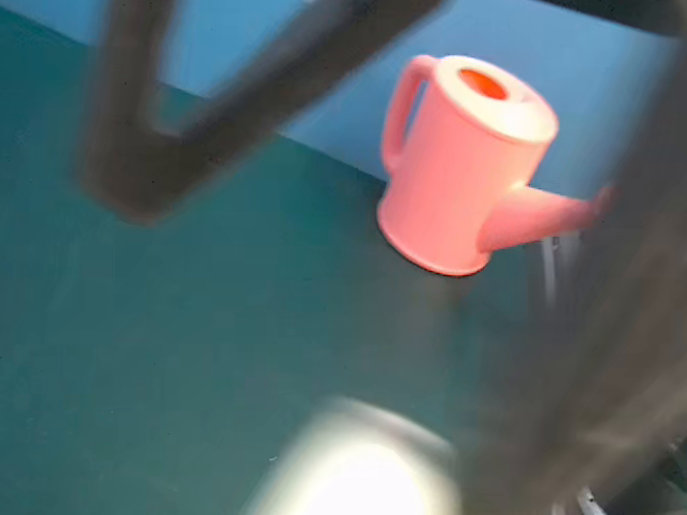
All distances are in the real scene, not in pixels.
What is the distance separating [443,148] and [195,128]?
1.213ft

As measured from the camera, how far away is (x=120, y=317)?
0.392m

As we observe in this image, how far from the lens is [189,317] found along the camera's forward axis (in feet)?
1.337

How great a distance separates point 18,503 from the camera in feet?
0.998

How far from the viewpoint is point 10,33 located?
1.786 ft

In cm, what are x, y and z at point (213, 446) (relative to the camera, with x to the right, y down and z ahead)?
(-6.3, 9.1, 35.3)

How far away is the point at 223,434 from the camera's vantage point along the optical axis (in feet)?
1.177

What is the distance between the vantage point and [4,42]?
53.4 cm

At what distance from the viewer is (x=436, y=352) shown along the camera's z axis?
1.493 ft

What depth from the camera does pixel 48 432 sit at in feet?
1.090

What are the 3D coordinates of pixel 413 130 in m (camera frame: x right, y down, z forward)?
(0.052, -0.079, 0.498)

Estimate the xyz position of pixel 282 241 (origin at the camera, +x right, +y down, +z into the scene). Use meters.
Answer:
(-0.037, -0.006, 0.483)

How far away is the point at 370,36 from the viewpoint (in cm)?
12.8
